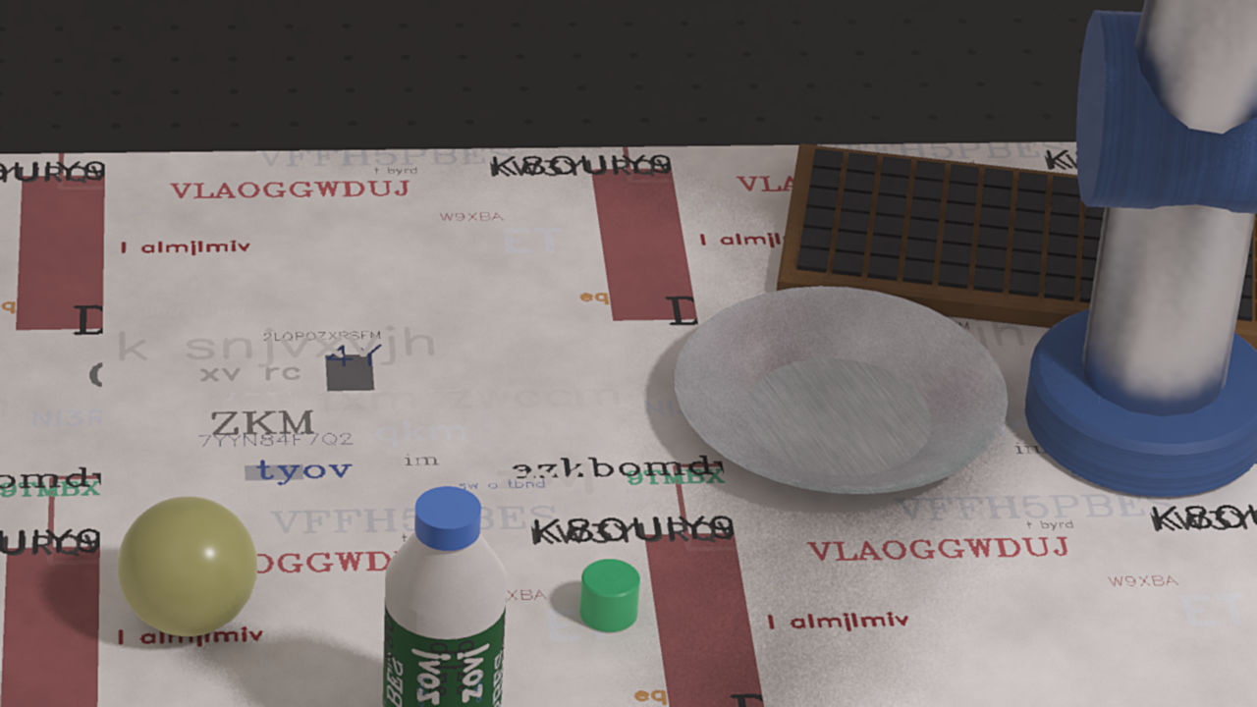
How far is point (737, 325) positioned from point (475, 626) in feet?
1.152

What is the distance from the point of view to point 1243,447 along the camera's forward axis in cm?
209.8

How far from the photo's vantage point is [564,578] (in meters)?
2.028

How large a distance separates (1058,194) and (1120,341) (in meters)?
0.217

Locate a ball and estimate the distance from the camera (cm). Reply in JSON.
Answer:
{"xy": [187, 566], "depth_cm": 193.8}

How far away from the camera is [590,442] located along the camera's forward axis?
2.113 m

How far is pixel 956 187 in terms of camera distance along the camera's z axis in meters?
2.279

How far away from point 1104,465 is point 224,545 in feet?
1.499

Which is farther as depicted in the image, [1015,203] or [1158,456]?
[1015,203]

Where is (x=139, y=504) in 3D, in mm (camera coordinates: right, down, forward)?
(-243, 75, 2057)

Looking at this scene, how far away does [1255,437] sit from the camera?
2103 mm

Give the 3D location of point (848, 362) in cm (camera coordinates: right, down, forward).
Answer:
(11.6, 0.5, 217.0)

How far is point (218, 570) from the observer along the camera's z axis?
1.942m

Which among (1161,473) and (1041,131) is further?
(1041,131)

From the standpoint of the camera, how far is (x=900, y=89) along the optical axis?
3.998 m

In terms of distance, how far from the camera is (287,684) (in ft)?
6.422

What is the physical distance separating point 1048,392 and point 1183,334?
0.082 meters

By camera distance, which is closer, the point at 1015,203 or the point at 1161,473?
the point at 1161,473

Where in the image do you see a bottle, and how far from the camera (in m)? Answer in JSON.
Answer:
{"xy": [444, 609], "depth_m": 1.860}
